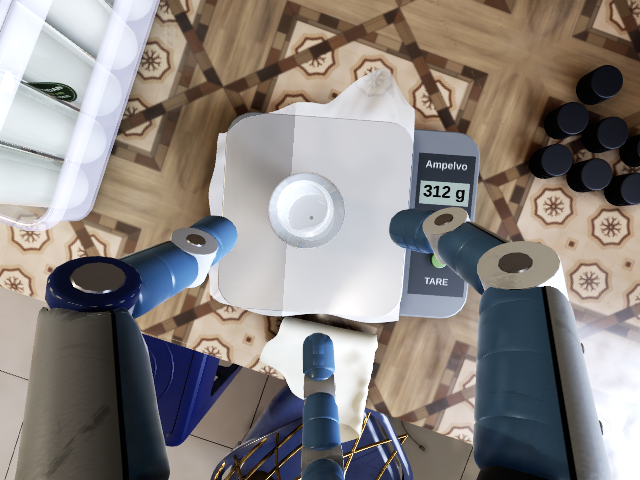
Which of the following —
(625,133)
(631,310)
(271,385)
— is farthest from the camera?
(271,385)

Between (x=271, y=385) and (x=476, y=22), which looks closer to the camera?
(x=476, y=22)

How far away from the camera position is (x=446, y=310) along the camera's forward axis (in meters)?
0.29

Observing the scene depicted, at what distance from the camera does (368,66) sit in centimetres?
30.1

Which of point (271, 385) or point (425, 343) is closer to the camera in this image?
point (425, 343)

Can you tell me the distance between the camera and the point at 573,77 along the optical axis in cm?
30.1

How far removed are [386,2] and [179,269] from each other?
1.206ft

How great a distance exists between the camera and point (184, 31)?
300 millimetres

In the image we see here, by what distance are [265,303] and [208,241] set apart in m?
0.19

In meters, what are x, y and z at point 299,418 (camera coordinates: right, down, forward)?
(-0.055, 0.476, 0.712)

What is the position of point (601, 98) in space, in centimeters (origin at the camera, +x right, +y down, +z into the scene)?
(30.3, -15.2, 28.7)

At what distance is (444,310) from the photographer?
0.29 meters

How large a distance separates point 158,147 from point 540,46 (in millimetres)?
446

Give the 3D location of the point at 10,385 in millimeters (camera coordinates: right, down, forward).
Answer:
(-1136, 534, 980)

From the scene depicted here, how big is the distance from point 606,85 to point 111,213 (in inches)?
22.11

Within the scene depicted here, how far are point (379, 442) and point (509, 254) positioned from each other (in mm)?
826

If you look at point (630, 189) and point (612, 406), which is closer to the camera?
point (630, 189)

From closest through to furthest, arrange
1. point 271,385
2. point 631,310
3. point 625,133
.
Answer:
point 625,133 → point 631,310 → point 271,385

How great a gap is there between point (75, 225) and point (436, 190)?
0.41 m

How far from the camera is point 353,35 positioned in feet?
0.98

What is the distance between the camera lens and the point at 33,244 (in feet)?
1.01

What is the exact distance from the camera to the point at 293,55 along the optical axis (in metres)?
0.30

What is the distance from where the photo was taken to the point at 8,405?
98.2 centimetres
